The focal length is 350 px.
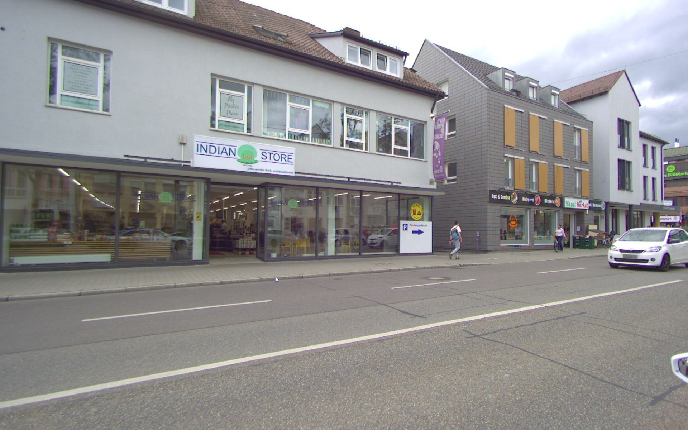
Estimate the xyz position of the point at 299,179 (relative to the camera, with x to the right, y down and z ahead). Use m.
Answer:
(-1.87, -1.42, 13.79)

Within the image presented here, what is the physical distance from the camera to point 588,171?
2574 cm

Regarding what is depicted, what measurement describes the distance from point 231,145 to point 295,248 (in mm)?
5583

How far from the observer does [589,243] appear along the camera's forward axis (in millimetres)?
24473

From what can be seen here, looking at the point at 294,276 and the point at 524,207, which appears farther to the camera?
the point at 524,207

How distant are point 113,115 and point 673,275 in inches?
674

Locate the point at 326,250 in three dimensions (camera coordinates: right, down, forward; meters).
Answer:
(-0.86, 1.38, 15.43)

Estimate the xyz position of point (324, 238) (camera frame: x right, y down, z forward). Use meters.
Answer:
(-0.97, 0.87, 15.58)

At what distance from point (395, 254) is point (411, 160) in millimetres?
4567

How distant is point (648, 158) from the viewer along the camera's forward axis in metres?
37.8

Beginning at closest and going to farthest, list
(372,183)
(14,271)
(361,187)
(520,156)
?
(14,271) → (372,183) → (361,187) → (520,156)

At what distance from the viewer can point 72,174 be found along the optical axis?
13.6 metres

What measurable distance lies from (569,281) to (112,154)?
44.4 feet

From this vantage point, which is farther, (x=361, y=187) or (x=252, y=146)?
(x=361, y=187)

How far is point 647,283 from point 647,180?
124 feet

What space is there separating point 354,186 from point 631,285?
33.4 feet

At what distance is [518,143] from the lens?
70.7ft

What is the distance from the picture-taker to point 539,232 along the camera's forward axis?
24.2 m

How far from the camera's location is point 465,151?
2107cm

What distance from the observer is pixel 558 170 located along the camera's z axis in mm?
23604

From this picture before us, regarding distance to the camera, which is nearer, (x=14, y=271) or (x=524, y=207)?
(x=14, y=271)

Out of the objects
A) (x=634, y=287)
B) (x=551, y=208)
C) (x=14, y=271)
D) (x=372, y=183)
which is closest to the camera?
(x=634, y=287)

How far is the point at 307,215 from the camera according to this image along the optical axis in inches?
927
